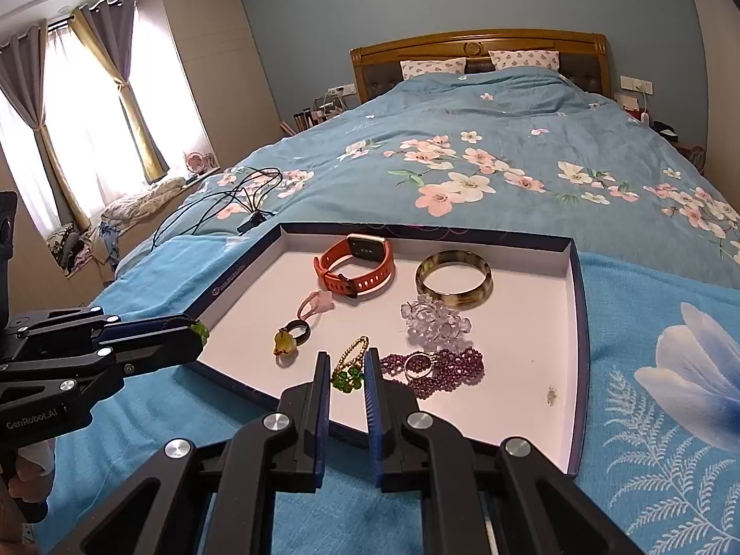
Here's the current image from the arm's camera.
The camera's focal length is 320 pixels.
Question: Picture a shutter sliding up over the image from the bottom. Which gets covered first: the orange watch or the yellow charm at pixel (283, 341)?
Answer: The yellow charm

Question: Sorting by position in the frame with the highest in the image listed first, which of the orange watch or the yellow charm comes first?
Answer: The orange watch

